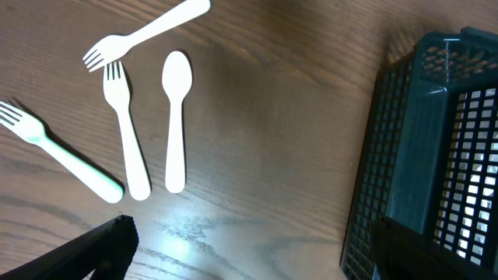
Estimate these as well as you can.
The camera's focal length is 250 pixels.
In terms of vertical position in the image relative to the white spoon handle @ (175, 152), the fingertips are further down.
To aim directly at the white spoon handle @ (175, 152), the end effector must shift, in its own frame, down.
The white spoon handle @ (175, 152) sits 11.7 inches from the camera.
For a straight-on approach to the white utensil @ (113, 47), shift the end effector 6.2 inches to the left and 1.7 inches up.
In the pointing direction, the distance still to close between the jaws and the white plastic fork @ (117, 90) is 8.3 inches.
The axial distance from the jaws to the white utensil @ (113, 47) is 9.2 inches.
